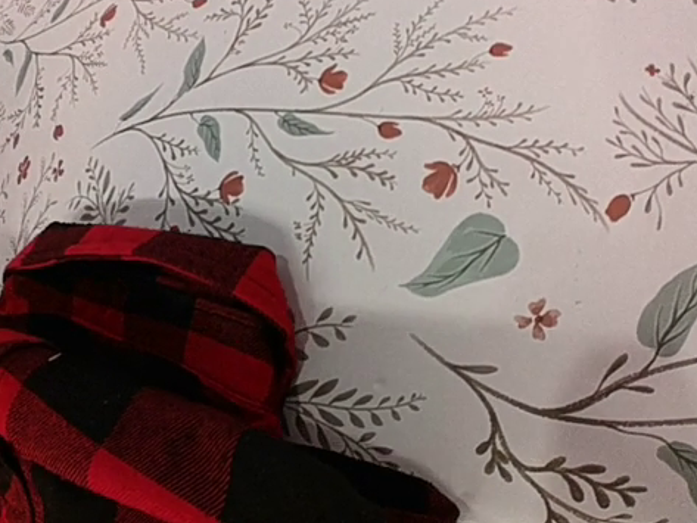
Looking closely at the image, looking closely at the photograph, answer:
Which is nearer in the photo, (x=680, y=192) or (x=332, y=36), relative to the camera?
(x=680, y=192)

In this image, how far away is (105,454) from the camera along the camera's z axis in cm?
11.0

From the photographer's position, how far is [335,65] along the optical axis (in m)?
0.169

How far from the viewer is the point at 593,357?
0.392 feet

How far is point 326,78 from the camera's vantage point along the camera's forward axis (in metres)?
0.170

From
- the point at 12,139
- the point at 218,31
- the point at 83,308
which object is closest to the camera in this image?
the point at 83,308

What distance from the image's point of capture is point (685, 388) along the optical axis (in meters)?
0.107

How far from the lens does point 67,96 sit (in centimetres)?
24.8

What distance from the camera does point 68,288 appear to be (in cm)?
17.9

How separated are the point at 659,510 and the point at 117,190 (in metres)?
0.235

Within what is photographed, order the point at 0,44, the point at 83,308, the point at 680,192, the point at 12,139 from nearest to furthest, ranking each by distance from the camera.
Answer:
the point at 680,192, the point at 83,308, the point at 12,139, the point at 0,44

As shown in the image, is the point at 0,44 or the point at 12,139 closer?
the point at 12,139

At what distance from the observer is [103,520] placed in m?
0.119

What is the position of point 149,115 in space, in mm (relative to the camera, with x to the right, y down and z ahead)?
(-89, -67, 209)

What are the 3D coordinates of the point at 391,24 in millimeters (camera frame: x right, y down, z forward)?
(15, -83, 162)

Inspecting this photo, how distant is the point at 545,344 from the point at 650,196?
0.050 meters

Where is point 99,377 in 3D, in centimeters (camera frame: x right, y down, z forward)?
(-7.1, 3.3, 12.9)

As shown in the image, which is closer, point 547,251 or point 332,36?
point 547,251

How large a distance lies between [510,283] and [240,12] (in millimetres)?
158

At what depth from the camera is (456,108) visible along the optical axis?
14.7 cm

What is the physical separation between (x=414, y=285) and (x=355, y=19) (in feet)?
0.326

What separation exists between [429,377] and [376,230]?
0.153 ft

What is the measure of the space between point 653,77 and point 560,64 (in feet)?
0.094
